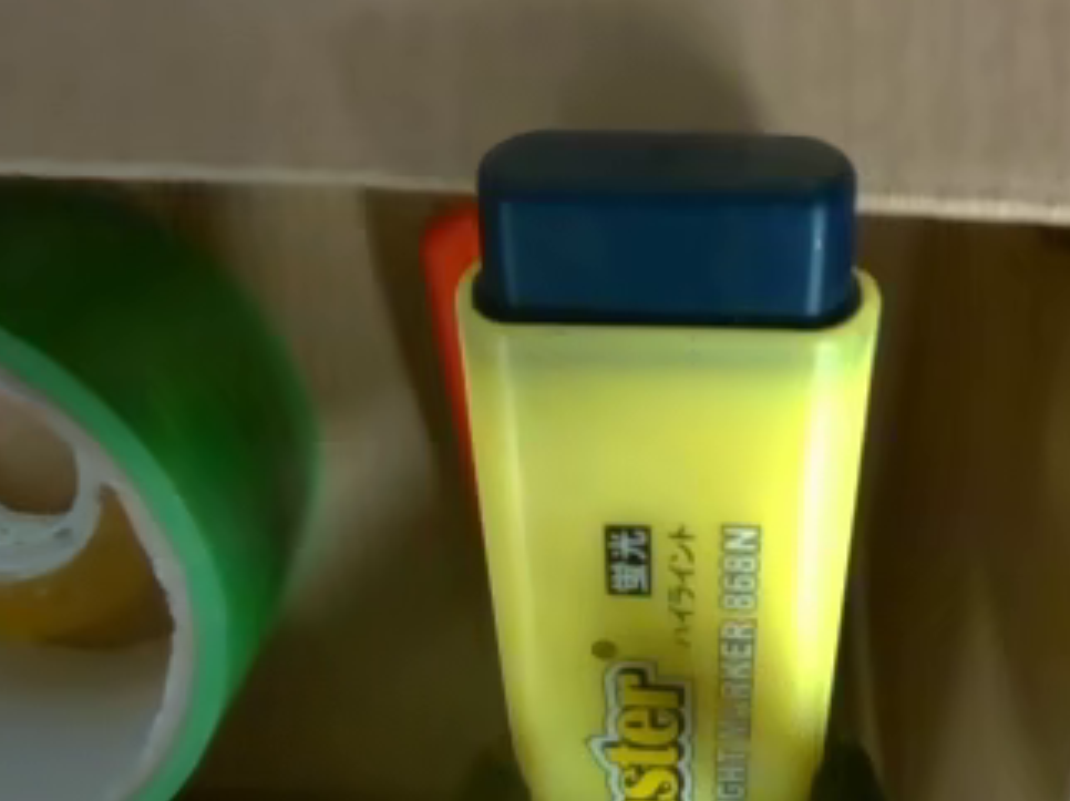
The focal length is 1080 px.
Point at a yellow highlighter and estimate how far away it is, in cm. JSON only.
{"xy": [666, 300], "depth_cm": 6.6}
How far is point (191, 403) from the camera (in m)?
0.144
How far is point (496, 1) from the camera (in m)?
0.077
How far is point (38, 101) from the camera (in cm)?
7.7
